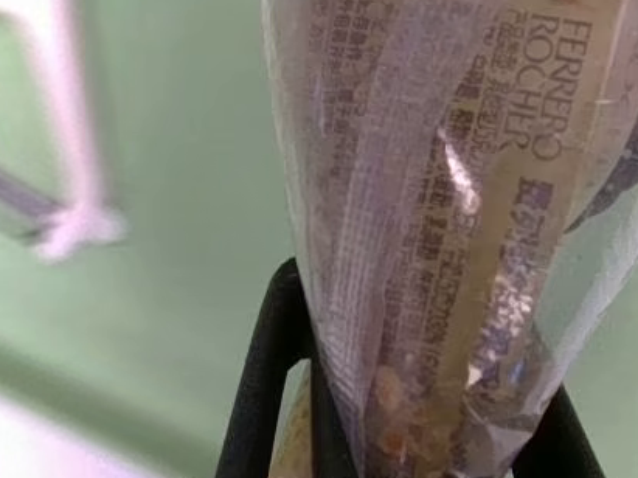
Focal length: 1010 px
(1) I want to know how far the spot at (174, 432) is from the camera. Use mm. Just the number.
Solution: 205
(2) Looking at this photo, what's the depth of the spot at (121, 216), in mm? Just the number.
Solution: 209
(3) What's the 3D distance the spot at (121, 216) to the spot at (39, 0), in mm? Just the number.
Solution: 45
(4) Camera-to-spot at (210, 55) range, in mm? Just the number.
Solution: 207
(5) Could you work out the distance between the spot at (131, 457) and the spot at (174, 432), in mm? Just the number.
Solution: 10
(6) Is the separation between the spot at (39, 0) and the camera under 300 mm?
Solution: yep
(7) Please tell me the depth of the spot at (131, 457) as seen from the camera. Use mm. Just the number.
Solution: 204
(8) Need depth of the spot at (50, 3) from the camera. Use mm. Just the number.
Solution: 201
